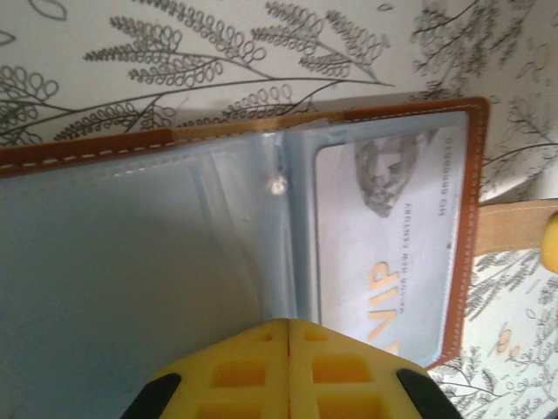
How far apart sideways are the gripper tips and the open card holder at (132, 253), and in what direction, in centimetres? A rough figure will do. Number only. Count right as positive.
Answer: -3
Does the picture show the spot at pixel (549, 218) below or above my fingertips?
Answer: above
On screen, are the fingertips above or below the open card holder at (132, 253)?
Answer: below
